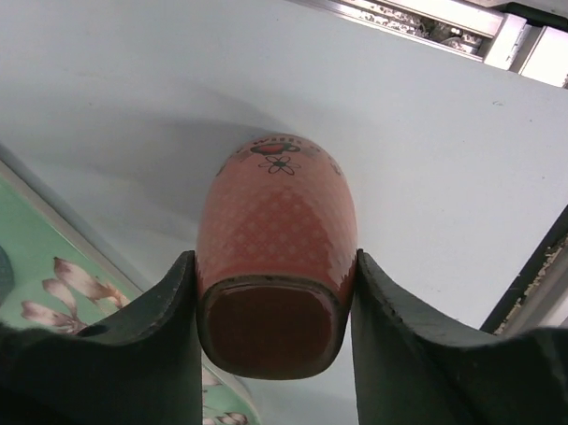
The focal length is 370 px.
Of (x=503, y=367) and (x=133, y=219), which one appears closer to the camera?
(x=503, y=367)

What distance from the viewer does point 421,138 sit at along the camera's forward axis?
16.8 centimetres

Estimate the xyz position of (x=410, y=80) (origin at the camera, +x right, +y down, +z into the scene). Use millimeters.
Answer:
(54, -57, 157)

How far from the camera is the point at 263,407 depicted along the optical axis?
0.828ft

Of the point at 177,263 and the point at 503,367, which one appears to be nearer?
the point at 503,367

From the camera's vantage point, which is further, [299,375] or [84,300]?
[84,300]

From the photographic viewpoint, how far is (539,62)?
164 millimetres

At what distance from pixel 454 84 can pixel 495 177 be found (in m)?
0.050

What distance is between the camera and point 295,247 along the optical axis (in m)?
0.107

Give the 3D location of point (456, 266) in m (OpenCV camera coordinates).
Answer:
(0.093, 0.029, 0.196)

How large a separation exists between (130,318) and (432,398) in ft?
0.210

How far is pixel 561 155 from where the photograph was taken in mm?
168

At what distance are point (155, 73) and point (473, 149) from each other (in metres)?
0.148

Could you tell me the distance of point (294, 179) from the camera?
0.409ft

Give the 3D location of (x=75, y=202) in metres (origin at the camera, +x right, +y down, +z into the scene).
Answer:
(-0.109, -0.005, 0.190)

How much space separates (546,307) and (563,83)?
0.122 m

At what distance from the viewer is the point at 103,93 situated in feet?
0.545

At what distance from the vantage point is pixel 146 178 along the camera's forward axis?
0.183 m

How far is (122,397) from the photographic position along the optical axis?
0.062 meters

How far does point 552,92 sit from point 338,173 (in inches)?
3.89

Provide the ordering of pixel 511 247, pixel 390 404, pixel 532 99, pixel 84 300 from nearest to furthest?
pixel 390 404
pixel 532 99
pixel 511 247
pixel 84 300

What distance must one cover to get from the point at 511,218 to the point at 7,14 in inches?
9.74

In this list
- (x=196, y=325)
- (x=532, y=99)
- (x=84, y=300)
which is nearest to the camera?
(x=196, y=325)
